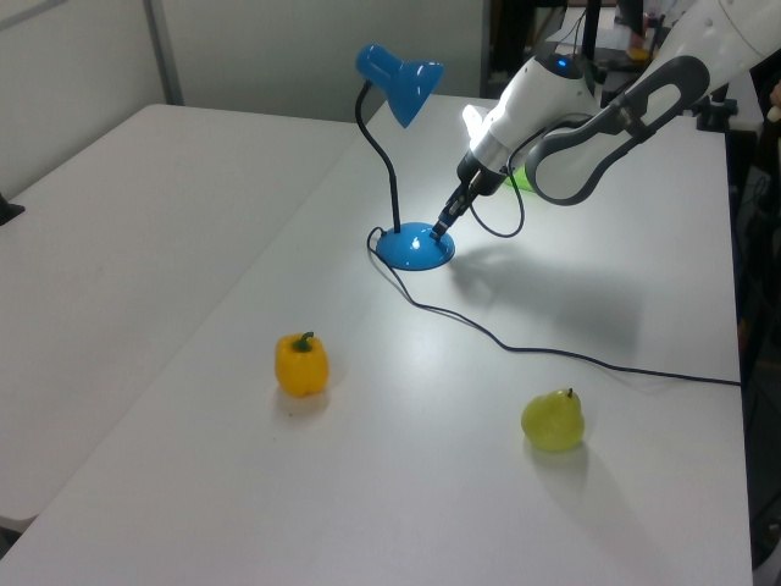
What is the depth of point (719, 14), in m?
0.87
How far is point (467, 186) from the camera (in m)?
1.16
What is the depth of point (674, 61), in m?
0.89
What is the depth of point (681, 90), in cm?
89.7
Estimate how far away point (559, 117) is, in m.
1.06
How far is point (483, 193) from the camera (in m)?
1.16
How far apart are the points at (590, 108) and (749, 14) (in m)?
0.23
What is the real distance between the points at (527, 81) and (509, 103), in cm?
4.2
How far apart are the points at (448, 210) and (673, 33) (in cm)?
40.9
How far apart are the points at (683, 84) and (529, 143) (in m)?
0.25
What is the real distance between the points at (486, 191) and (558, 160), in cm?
19.5
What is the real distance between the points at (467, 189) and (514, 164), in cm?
8.7
